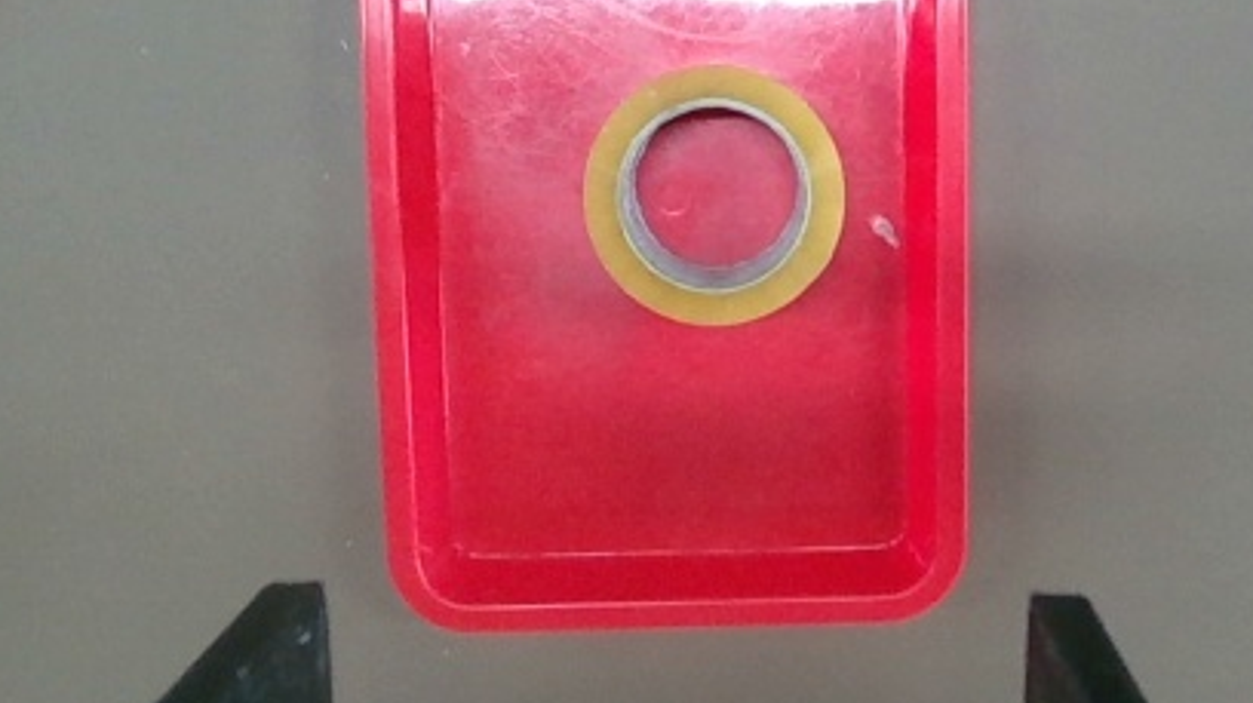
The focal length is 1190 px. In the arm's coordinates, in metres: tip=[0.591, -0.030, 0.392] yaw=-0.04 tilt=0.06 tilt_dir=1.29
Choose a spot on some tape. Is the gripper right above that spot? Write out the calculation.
Tape: pixel (692, 293)
Going straight down, the gripper lands at: (724, 271)
Error right in the image ≈ -0.014 m
Error up in the image ≈ -0.007 m
Image right, in the arm's axes = (cos(yaw), sin(yaw)) = (cos(-0.04), sin(-0.04)) = (0.999, -0.040)
Image up, in the arm's axes = (-sin(yaw), cos(yaw)) = (0.040, 0.999)
Move = error right × image right + error up × image up = -0.014 × (0.999, -0.040) + (-0.007) × (0.040, 0.999) = (-0.014, -0.006) m
Target = tip + move = (0.591, -0.030) + (-0.014, -0.006) = (0.577, -0.036) m
Length of the move = √((-0.014)² + (-0.006)²) = 0.015 m
Lined up (within 0.02 m)? 0.015 < 0.02, so yes
